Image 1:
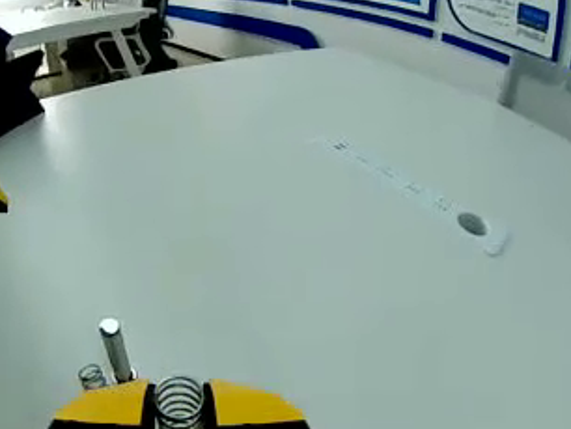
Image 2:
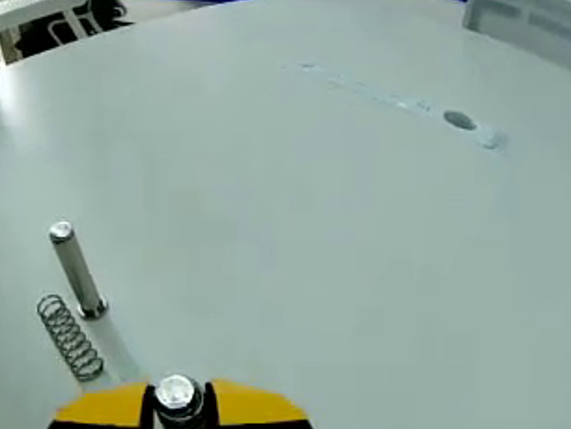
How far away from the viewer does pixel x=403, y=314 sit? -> 20.0 cm.
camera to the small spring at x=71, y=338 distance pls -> 16.6 cm.
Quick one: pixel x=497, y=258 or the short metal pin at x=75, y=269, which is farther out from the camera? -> Pixel x=497, y=258.
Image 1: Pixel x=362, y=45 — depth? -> 241.2 cm.
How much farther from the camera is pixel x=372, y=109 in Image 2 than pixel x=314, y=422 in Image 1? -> 17.1 cm.
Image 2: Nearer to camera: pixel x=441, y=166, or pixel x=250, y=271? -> Pixel x=250, y=271.
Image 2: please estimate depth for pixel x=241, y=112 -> 37.3 cm.
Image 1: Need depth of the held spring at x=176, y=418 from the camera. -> 11.0 cm.
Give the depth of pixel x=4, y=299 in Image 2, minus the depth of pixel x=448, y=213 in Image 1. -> -24.9 cm.
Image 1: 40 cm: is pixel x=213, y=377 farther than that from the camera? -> No.
